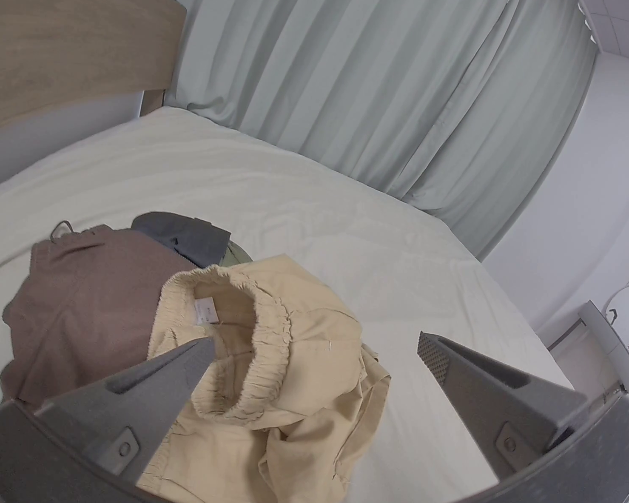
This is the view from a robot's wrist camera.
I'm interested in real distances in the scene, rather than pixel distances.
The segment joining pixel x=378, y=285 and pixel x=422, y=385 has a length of 0.234m.
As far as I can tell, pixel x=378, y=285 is 0.502m from the camera.
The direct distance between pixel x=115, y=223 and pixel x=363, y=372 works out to 0.392m.
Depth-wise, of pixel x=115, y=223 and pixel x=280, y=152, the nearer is pixel x=115, y=223.
